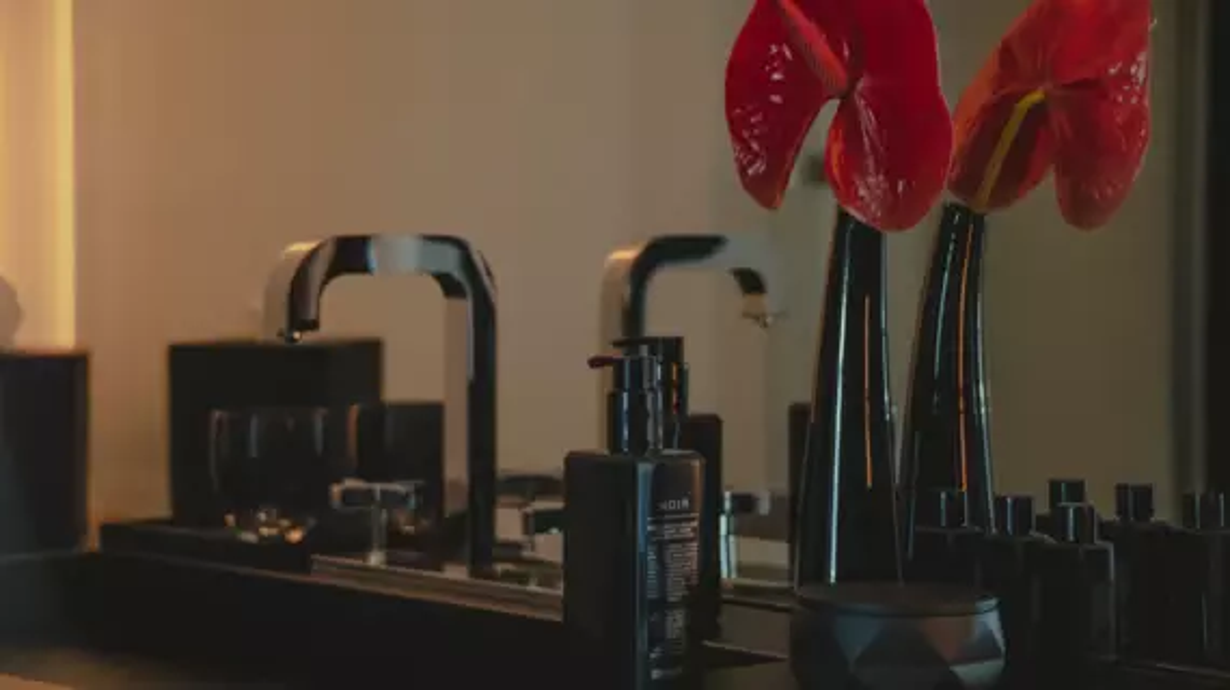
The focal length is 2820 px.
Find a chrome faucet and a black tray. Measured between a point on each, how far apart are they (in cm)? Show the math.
Chrome faucet: pixel (462, 339), depth ≈ 181.7 cm
Black tray: pixel (231, 546), depth ≈ 184.6 cm
Offset across the image ≈ 20.4 cm
Depth offset = 184.6 - 181.7 = 2.9 cm
Straight-line distance = √(offset across the image² + depth offset²) = √(20.4² + 2.9²) = 20.6 cm
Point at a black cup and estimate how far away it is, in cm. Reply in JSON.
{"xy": [277, 468], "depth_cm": 191.8}
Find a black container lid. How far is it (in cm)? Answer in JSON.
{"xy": [894, 600], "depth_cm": 139.7}
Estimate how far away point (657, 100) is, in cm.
223.7
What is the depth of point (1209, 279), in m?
1.964
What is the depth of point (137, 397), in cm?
201.6
